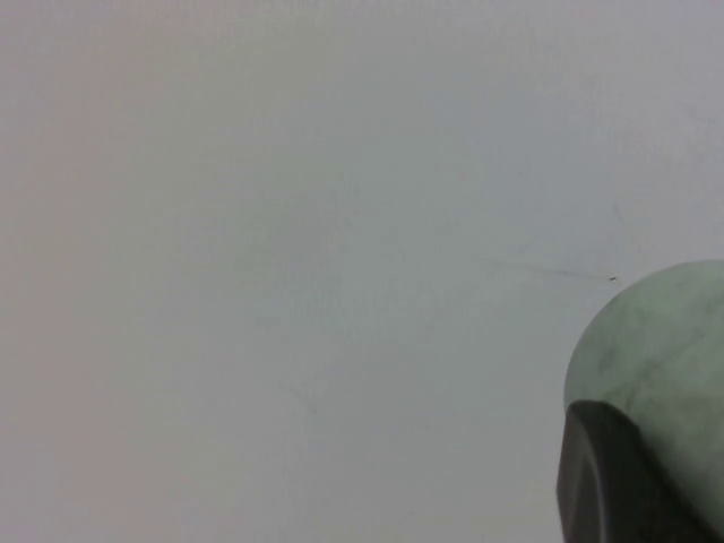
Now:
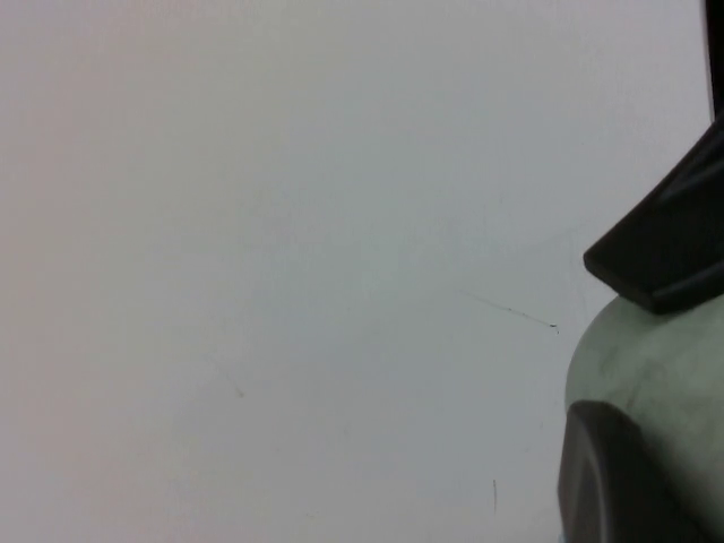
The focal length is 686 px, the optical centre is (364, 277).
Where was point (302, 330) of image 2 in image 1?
[360, 341]
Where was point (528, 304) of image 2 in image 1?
[582, 268]
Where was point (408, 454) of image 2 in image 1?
[492, 440]
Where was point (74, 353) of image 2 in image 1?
[150, 407]
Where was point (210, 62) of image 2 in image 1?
[216, 105]
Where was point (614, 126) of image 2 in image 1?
[632, 69]
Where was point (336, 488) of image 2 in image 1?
[427, 486]
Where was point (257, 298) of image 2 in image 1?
[309, 319]
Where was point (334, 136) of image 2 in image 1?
[349, 146]
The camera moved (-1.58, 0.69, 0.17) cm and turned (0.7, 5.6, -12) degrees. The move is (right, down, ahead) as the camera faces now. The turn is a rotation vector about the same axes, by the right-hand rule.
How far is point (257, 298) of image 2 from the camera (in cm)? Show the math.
Match in image 1: (309, 319)
Lens distortion: small
Corrected for the turn = (309, 319) rotated by (-0.7, -5.6, 12) degrees = (233, 308)
Disparity in x = 233 - 257 = -24 px
Pixels from centre = 233 - 364 = -131 px
Depth = (focal length · move right - pixels from centre · move ahead) / disparity = (686 · (-1.58) - (-131) · 0.17) / (-24) = (-1083.88 - (-22.27)) / (-24) = -1061.61 / (-24) = 44.2 cm
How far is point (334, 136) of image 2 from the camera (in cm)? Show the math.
Match in image 1: (349, 146)
Lens distortion: small
Corrected for the turn = (349, 146) rotated by (-0.7, -5.6, 12) degrees = (309, 147)
Disparity in x = 309 - 334 = -25 px
Pixels from centre = 309 - 364 = -55 px
Depth = (focal length · move right - pixels from centre · move ahead) / disparity = (686 · (-1.58) - (-55) · 0.17) / (-25) = (-1083.88 - (-9.35)) / (-25) = -1074.53 / (-25) = 43.0 cm
